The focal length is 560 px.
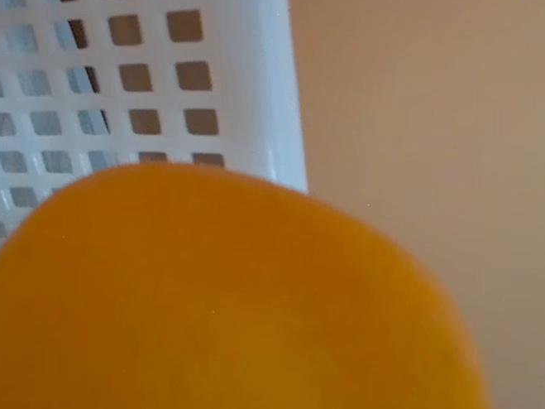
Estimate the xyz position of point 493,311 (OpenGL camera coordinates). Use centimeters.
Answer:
(8.0, -3.5, -23.5)

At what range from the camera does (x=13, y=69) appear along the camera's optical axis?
0.407ft

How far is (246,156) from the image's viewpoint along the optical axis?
125mm

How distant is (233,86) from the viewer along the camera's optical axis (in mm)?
116

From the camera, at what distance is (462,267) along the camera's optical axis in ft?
0.744

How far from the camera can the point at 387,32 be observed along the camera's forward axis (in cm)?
17.7

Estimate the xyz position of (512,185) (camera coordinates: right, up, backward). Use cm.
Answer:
(7.5, 0.7, -19.6)

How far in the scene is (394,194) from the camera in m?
0.217

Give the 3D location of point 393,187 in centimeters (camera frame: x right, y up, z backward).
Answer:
(4.2, 0.7, -21.5)

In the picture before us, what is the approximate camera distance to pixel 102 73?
0.394 ft

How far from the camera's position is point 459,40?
0.560 ft

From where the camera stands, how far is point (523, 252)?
0.694 ft
